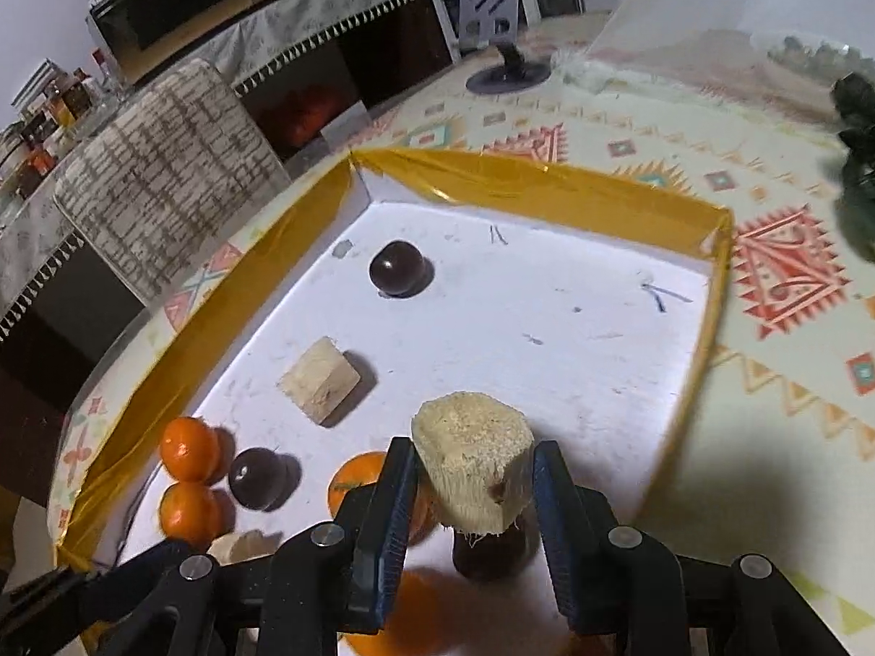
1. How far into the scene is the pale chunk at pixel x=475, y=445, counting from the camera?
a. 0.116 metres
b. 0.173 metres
a
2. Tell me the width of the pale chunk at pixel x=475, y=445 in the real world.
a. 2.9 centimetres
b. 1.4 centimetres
a
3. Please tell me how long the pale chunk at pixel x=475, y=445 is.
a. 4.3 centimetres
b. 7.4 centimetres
a
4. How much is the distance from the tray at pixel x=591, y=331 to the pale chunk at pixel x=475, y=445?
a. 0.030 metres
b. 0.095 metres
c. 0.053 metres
b
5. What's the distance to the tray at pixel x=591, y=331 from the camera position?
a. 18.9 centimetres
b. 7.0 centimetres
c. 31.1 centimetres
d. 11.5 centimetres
a
